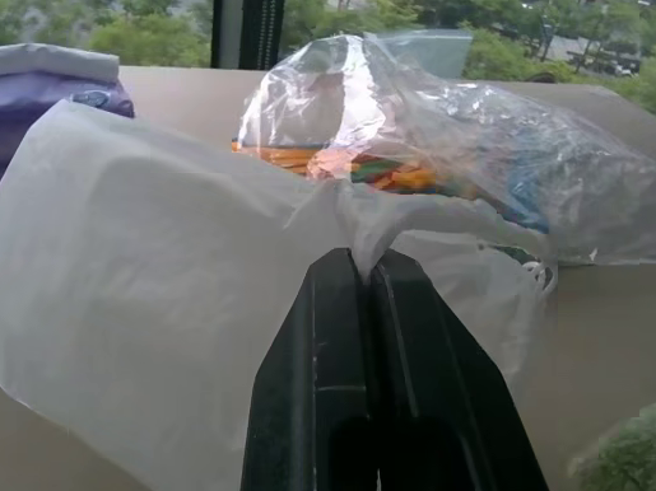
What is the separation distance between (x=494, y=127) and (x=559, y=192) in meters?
0.080

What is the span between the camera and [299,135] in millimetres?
371

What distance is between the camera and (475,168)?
1.206 ft

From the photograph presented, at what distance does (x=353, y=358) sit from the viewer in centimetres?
6.5

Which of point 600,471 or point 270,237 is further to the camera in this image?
point 600,471

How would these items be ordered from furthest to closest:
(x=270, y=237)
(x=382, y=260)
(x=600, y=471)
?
(x=600, y=471)
(x=270, y=237)
(x=382, y=260)

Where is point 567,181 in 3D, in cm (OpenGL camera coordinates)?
(18.8, 5.0, -39.6)

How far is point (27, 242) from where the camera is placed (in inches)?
6.28

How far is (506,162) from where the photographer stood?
386 mm

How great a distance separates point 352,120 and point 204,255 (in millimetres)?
274

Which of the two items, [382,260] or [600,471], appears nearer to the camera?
[382,260]

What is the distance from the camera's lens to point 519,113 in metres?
0.453

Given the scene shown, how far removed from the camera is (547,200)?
369mm

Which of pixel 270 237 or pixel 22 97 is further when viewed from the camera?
pixel 22 97

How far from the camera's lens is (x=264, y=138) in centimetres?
37.1

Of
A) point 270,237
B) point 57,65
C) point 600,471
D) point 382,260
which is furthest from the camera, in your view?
point 57,65

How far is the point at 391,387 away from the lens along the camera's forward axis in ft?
0.211

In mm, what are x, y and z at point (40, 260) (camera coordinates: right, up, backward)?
(-91, -5, -156)

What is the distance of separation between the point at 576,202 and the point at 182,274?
34.2cm

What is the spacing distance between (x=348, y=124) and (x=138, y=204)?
0.845 feet

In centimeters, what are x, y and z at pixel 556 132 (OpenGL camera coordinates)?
(19.9, 9.9, -44.1)

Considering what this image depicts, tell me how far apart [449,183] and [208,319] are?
255mm

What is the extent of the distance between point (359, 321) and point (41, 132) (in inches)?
5.94
